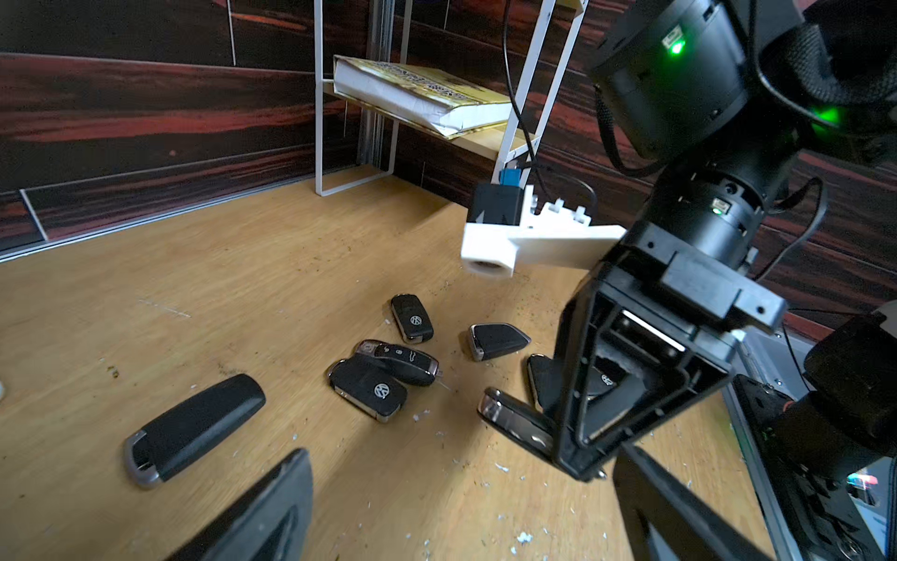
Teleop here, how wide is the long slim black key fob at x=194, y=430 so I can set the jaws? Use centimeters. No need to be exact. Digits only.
4
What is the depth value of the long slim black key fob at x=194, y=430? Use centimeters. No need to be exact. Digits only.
21
